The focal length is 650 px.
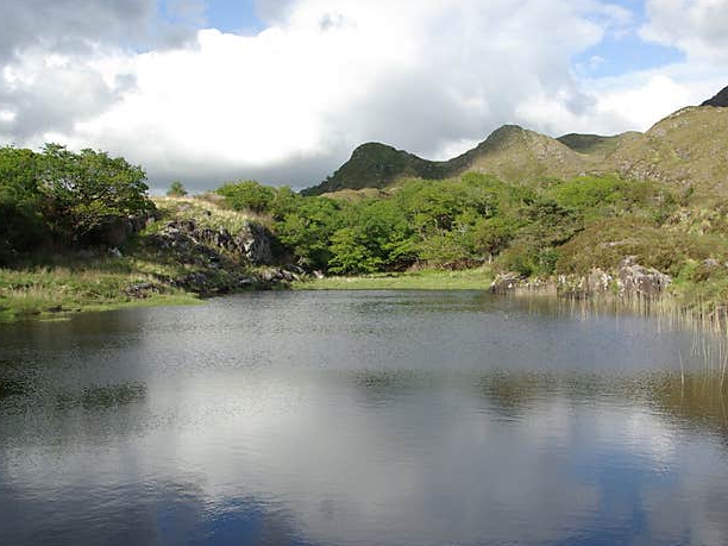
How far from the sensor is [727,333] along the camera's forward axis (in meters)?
30.1

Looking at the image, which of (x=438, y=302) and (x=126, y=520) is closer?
(x=126, y=520)

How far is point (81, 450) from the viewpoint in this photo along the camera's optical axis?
15.6 meters

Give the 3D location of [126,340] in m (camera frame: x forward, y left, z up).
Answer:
(33.72, 11.89, -3.48)

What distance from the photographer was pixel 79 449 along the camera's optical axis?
51.5 feet

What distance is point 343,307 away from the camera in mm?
54625

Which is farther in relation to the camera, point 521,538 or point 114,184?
point 114,184

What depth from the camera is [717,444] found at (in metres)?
14.6

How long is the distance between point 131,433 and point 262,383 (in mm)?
6537

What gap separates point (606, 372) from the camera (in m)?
22.8

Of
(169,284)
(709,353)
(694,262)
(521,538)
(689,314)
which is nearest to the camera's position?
(521,538)

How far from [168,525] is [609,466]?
889 cm

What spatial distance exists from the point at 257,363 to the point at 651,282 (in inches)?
1534

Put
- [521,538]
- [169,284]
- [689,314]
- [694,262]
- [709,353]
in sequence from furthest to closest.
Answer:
[169,284] → [694,262] → [689,314] → [709,353] → [521,538]

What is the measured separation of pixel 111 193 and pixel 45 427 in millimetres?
58845

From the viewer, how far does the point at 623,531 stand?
33.8 feet

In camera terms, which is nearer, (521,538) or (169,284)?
(521,538)

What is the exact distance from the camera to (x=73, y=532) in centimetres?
1106

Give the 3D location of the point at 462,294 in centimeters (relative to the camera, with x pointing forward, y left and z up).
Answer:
(6844, -1048, -233)

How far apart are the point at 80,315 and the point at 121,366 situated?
22599mm

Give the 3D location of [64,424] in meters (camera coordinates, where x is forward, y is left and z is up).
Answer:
(17.92, 7.99, -4.09)

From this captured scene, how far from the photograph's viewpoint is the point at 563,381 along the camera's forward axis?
21.9m

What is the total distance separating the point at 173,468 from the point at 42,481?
249cm
